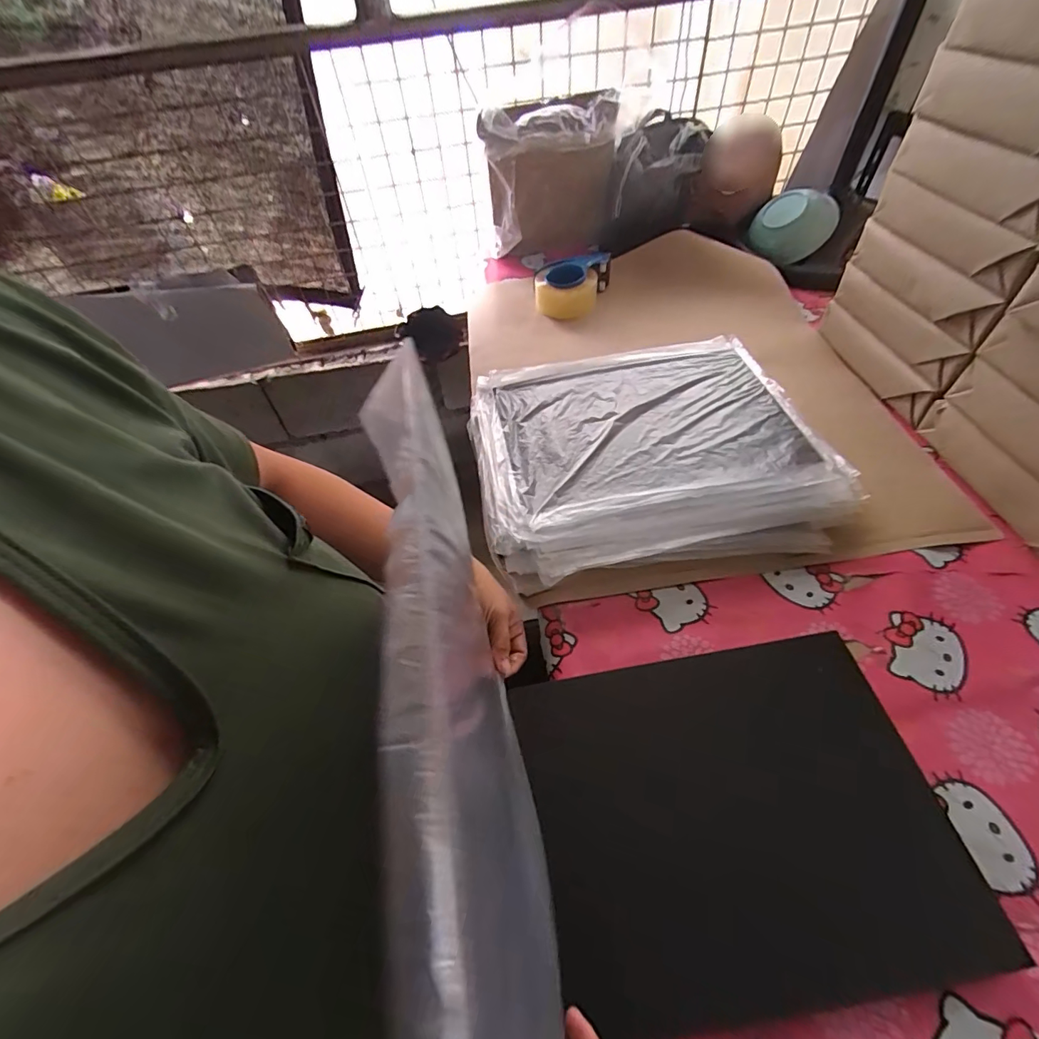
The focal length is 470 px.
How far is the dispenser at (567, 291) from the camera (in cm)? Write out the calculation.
Edge pixels: (534, 286), (607, 286)
Actual size ≈ 14.7 cm
Size in the image = 607 - 534 = 73 px
Distance from the camera = focal length · actual size / size in the image = 470 · 14.7 / 73 = 94.6 cm
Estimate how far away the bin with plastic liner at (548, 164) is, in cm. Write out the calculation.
Edge pixels: (548, 103), (547, 258)
Actual size ≈ 32.6 cm
Size in the image = √((548 - 547)² + (258 - 103)²) = 155 px
Distance from the camera = focal length · actual size / size in the image = 470 · 32.6 / 155 = 98.9 cm
